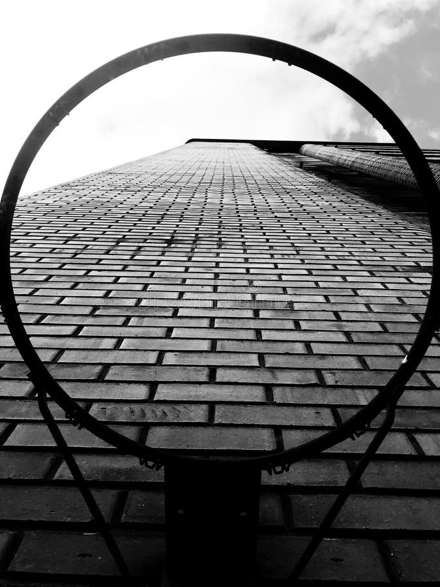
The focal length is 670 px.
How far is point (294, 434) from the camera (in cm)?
122.3
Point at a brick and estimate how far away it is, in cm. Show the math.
Location: (87, 552)
Opposite edges: (16, 553), (162, 556)
Size in the image = sqrt((162 - 16)**2 + (556 - 553)**2) = 146 px
Actual size ~ 21.0 cm
Distance from the camera = focal length * actual size / size in the image = 670 * 21.0 / 146 = 96.4 cm
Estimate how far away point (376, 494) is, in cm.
109.1
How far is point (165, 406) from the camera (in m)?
1.295
